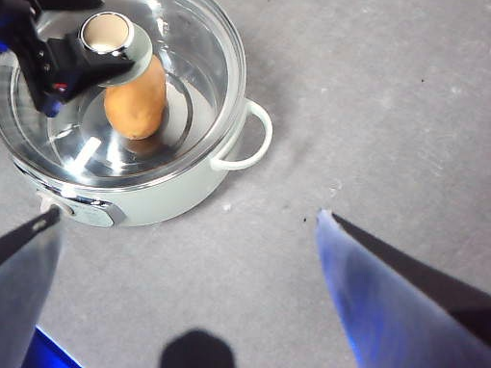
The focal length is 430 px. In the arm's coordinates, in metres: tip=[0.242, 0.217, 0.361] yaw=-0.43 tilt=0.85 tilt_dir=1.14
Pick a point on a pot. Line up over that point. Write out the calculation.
Pot: pixel (163, 200)
Spot straight below the gripper: (185, 319)
Offset right in the picture ≈ -0.024 m
Offset up in the picture ≈ 0.093 m
Picture right, in the arm's axes = (cos(yaw), sin(yaw)) = (cos(-0.43), sin(-0.43)) = (0.909, -0.417)
Picture up, in the arm's axes = (-sin(yaw), cos(yaw)) = (0.417, 0.909)
Move = offset right × picture right + offset up × picture up = -0.024 × (0.909, -0.417) + 0.093 × (0.417, 0.909) = (0.017, 0.095) m
New position = tip + move = (0.242, 0.217) + (0.017, 0.095) = (0.259, 0.312) m
Length of the move = √(0.017² + 0.095²) = 0.097 m
Lined up already (within 0.02 m)? 0.097 ≥ 0.02, so no
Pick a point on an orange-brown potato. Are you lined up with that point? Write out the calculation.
Orange-brown potato: pixel (136, 103)
Spot straight below the gripper: (185, 319)
Offset right in the picture ≈ -0.053 m
Offset up in the picture ≈ 0.188 m
Picture right, in the arm's axes = (cos(yaw), sin(yaw)) = (cos(-0.43), sin(-0.43)) = (0.909, -0.417)
Picture up, in the arm's axes = (-sin(yaw), cos(yaw)) = (0.417, 0.909)
Move = offset right × picture right + offset up × picture up = -0.053 × (0.909, -0.417) + 0.188 × (0.417, 0.909) = (0.030, 0.193) m
New position = tip + move = (0.242, 0.217) + (0.030, 0.193) = (0.272, 0.410) m
Length of the move = √(0.030² + 0.193²) = 0.195 m
Lined up (within 0.02 m)? 0.195 ≥ 0.02, so no
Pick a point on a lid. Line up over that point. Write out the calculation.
Lid: pixel (193, 30)
Spot straight below the gripper: (185, 319)
Offset right in the picture ≈ 0.002 m
Offset up in the picture ≈ 0.267 m
Picture right, in the arm's axes = (cos(yaw), sin(yaw)) = (cos(-0.43), sin(-0.43)) = (0.909, -0.417)
Picture up, in the arm's axes = (-sin(yaw), cos(yaw)) = (0.417, 0.909)
Move = offset right × picture right + offset up × picture up = 0.002 × (0.909, -0.417) + 0.267 × (0.417, 0.909) = (0.113, 0.242) m
New position = tip + move = (0.242, 0.217) + (0.113, 0.242) = (0.355, 0.459) m
Length of the move = √(0.113² + 0.242²) = 0.267 m
Lined up already (within 0.02 m)? 0.267 ≥ 0.02, so no
